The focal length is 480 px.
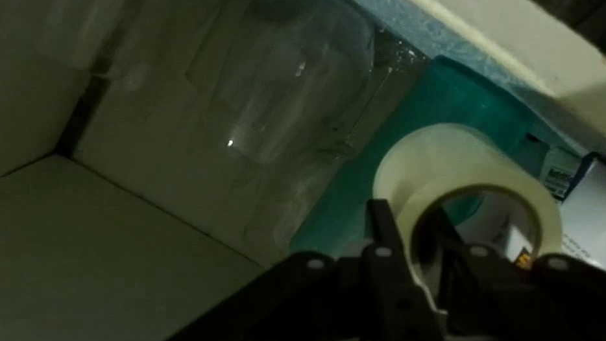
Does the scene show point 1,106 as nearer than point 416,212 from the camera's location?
No

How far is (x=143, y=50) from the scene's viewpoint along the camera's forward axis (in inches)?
17.49

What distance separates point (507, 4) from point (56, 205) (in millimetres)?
381

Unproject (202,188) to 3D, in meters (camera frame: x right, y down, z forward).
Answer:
(-0.103, 0.018, 0.491)

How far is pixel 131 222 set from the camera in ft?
1.477

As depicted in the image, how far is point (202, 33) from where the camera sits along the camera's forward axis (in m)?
0.429

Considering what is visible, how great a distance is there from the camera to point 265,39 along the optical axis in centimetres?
28.8

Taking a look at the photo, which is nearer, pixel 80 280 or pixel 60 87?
pixel 80 280

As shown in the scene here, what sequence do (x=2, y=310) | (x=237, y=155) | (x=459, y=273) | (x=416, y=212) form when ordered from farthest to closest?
1. (x=237, y=155)
2. (x=2, y=310)
3. (x=416, y=212)
4. (x=459, y=273)

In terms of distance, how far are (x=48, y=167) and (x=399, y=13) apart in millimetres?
375

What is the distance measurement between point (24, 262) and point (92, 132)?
187 mm

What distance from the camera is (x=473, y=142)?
16.7 cm

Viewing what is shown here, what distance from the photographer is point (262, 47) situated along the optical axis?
28.9 centimetres

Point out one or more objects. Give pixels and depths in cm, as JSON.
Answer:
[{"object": "pale roll", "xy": [453, 163], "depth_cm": 15.4}, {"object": "teal tumbler", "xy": [467, 94], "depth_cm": 23.4}]

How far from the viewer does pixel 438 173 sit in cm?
15.2

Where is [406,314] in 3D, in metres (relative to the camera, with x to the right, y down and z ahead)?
(0.021, 0.029, 0.093)

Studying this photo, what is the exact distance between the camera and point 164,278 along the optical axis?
15.82 inches

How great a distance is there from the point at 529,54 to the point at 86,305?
30.7 cm
